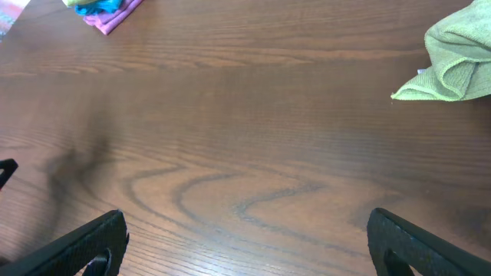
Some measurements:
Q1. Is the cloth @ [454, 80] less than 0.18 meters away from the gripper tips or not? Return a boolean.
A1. false

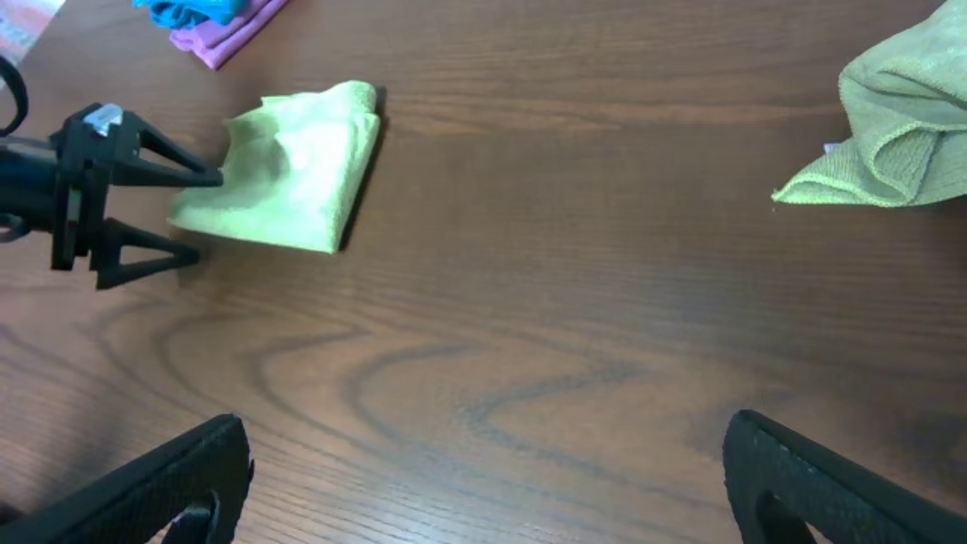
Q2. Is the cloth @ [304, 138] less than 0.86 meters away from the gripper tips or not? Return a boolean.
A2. true

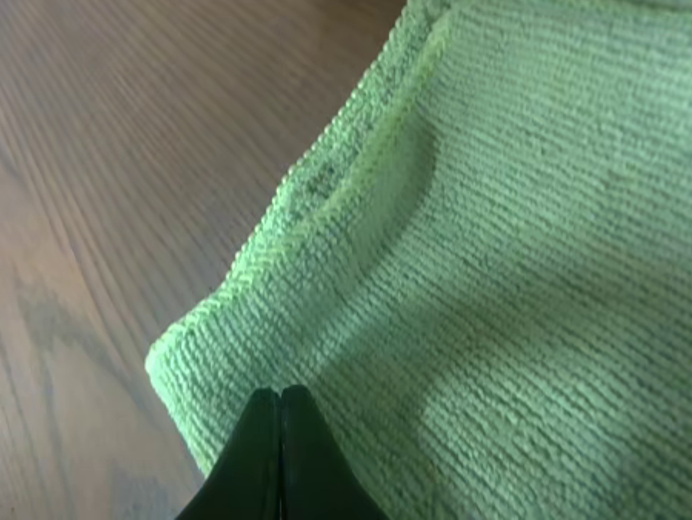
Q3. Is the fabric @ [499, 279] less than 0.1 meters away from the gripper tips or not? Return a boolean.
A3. true

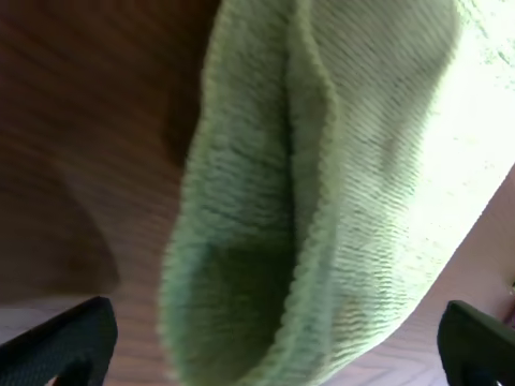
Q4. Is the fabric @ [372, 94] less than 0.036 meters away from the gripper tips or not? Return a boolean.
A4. false

